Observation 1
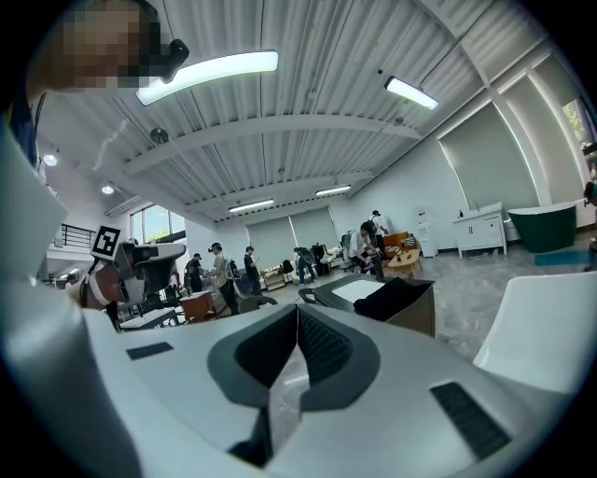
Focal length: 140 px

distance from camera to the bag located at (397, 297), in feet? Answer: The camera is 1.8 ft from the bag located at (397, 297).
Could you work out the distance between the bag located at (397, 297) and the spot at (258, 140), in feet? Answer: Roughly 8.2 ft in a straight line.
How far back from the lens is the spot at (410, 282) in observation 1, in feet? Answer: Close to 2.2 ft.
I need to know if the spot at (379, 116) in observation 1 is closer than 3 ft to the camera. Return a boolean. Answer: false
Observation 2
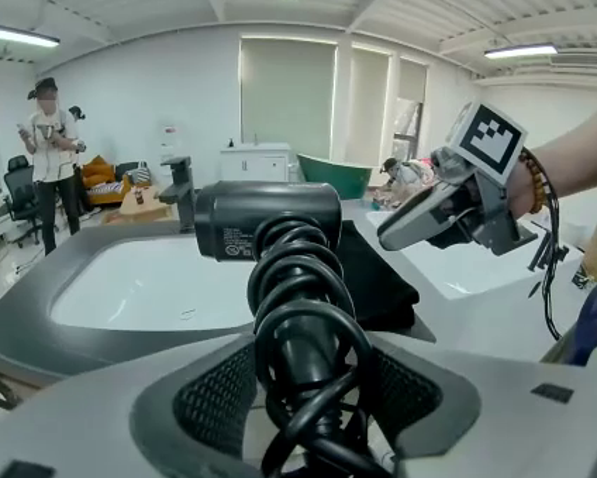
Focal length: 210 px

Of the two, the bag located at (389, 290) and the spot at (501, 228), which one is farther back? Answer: The bag located at (389, 290) is the farther one.
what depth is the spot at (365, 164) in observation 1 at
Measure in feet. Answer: Looks like 11.8 ft.
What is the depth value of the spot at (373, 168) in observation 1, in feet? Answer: Roughly 12.9 ft from the viewpoint.
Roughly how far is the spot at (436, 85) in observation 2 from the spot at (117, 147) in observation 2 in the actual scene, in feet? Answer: ~19.8 ft
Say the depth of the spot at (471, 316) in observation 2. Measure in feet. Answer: It's about 2.0 ft away.
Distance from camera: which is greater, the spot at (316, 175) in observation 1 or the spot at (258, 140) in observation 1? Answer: The spot at (316, 175) in observation 1, I'd say.
